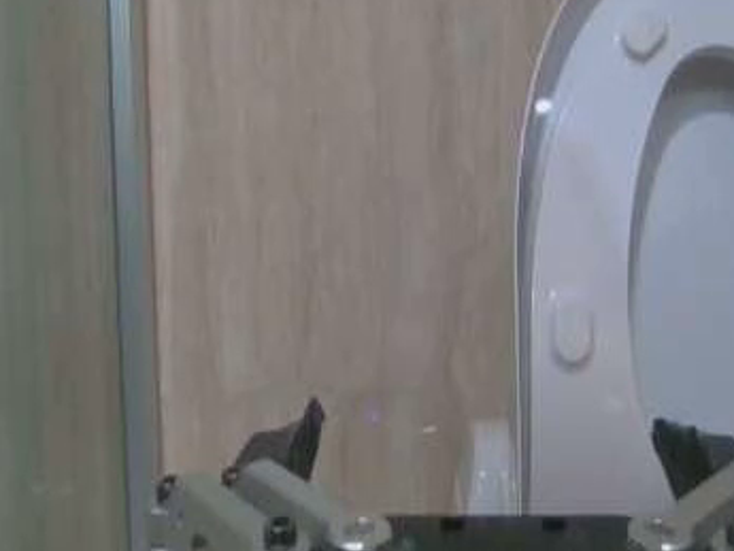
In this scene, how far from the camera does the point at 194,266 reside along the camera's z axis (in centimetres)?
87.8

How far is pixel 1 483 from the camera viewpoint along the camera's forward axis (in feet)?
2.86

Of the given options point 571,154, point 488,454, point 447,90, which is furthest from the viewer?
point 447,90

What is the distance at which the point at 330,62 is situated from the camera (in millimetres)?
846

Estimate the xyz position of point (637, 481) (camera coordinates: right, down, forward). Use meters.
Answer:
(0.203, 0.117, 0.501)

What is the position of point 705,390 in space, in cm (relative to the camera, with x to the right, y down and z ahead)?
(28.9, 7.5, 55.9)

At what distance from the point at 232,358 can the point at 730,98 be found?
1.994 ft

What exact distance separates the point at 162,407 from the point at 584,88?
0.60 meters

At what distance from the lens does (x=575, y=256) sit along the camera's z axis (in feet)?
1.69

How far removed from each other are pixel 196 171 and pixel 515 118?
0.39 metres

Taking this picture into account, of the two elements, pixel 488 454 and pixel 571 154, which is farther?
pixel 488 454

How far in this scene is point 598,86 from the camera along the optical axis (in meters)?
0.54

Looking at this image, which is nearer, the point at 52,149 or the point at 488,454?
the point at 488,454

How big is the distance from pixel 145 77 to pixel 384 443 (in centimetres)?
43.9

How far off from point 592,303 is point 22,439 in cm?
68.3

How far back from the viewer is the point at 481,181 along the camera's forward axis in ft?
2.77

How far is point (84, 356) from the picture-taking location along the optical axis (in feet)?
2.77

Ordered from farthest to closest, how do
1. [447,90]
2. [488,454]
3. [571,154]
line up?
[447,90] > [488,454] > [571,154]

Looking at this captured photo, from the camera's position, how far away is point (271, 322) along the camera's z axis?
0.88 meters

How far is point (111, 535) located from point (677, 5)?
740 millimetres

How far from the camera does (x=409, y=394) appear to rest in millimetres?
874

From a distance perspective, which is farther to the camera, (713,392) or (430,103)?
(430,103)

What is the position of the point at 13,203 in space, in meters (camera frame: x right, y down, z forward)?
(-0.406, -0.065, 0.863)
